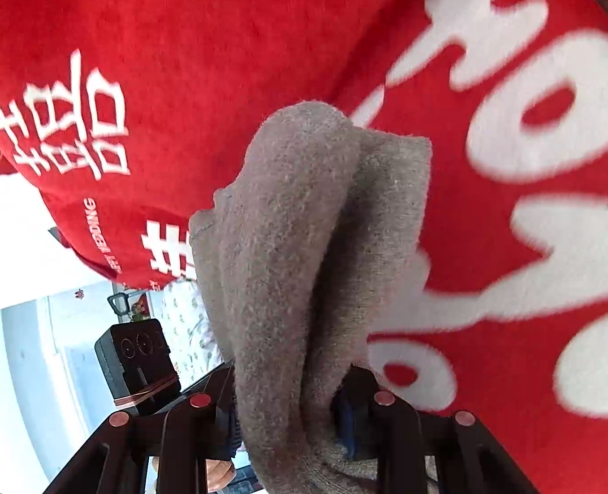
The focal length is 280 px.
> Which sits closer to the camera, the spot at pixel (x=364, y=424) or the spot at pixel (x=384, y=70), in this frame?
The spot at pixel (x=364, y=424)
> Which sits closer to the camera, the spot at pixel (x=252, y=436) or the spot at pixel (x=489, y=340), in this frame?
The spot at pixel (x=252, y=436)
> Which sits closer to the camera, the spot at pixel (x=509, y=322) or the spot at pixel (x=460, y=377), in this frame?
The spot at pixel (x=509, y=322)
